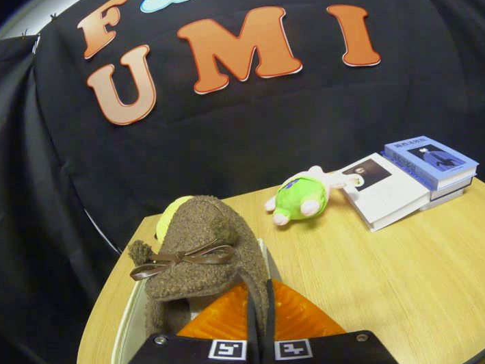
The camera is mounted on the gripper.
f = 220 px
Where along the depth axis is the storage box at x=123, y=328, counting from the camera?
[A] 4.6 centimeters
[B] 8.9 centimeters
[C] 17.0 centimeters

C

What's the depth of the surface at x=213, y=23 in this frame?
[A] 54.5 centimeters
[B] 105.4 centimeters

A

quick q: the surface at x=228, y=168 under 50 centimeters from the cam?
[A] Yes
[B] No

B

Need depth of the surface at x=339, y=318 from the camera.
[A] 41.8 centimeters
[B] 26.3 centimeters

B

